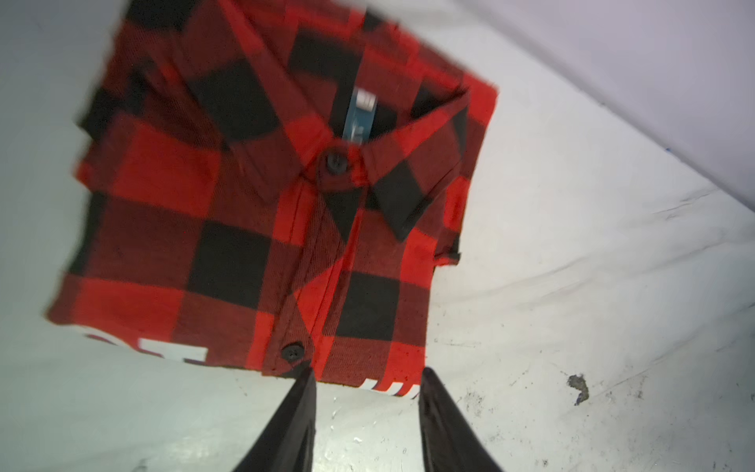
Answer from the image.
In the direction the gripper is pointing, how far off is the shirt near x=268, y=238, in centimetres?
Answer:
6.4
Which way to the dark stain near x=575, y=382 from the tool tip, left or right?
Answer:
right
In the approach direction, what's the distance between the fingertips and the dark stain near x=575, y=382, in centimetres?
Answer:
10.7
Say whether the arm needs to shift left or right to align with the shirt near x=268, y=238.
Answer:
left
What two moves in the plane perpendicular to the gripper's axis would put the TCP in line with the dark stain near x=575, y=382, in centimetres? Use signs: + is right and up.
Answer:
[20.2, -15.1]
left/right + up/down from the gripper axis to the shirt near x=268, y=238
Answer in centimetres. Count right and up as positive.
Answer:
[-5.3, 2.2]
